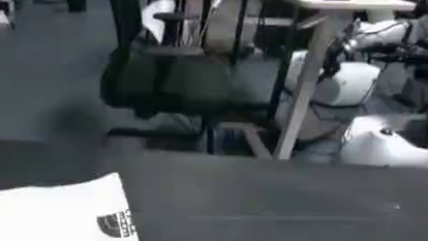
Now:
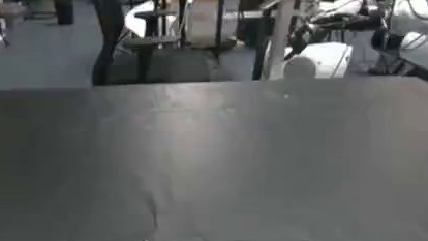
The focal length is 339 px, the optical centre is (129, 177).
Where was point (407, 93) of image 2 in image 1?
out of view
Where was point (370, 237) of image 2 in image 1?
out of view
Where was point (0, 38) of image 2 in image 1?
[7, 21]
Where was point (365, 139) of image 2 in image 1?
out of view
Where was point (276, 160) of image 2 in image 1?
out of view
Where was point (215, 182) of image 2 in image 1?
out of view
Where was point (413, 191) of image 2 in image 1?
out of view
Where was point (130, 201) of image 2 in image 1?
out of view
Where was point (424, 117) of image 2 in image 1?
out of view
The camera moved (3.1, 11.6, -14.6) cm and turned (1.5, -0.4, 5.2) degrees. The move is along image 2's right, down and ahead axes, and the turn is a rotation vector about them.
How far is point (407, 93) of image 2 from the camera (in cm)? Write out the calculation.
In image 1: out of view, so can't triangulate
Estimated depth ≈ 41.8 cm
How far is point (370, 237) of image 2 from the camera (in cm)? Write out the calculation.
In image 1: out of view, so can't triangulate
Estimated depth ≈ 23.0 cm
